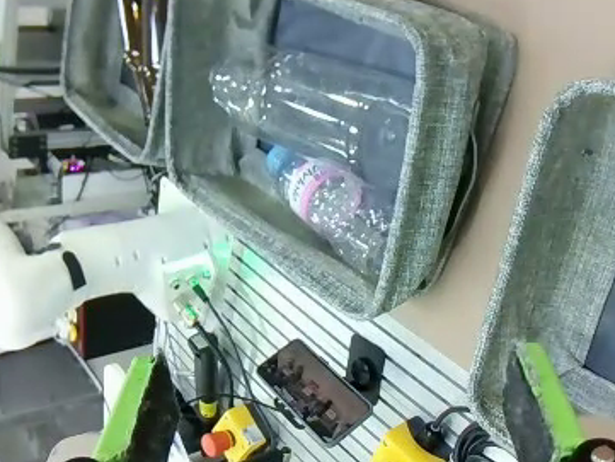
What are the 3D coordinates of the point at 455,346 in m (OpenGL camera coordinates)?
(0.116, -0.092, -0.473)

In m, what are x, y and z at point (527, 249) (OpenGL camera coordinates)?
(0.125, -0.011, -0.338)

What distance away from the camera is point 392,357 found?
72.9 cm

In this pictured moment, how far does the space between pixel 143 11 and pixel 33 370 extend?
420.6cm

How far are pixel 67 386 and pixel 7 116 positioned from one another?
2.747m

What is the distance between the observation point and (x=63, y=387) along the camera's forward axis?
13.925 ft

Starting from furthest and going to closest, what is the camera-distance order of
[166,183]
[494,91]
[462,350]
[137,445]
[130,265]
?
1. [166,183]
2. [130,265]
3. [462,350]
4. [494,91]
5. [137,445]

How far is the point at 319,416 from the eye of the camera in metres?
0.690

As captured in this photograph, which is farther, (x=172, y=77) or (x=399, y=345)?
(x=399, y=345)

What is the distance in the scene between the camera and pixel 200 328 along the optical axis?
3.270 ft

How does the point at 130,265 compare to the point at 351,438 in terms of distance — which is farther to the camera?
the point at 130,265

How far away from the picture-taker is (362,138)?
0.508m

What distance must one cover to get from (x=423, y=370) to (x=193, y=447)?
0.510 metres

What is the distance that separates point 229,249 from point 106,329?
160.2 centimetres

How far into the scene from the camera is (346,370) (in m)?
0.788

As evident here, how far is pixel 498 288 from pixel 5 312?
0.686 m

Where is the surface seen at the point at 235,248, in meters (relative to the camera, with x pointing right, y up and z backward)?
(-0.111, -0.027, -0.956)

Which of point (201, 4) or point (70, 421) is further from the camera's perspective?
point (70, 421)

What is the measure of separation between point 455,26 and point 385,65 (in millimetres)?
115

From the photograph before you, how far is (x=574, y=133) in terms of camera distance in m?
0.321

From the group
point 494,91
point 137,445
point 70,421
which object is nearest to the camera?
point 137,445

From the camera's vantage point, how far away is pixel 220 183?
60.4 cm

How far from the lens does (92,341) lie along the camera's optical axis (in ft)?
7.651
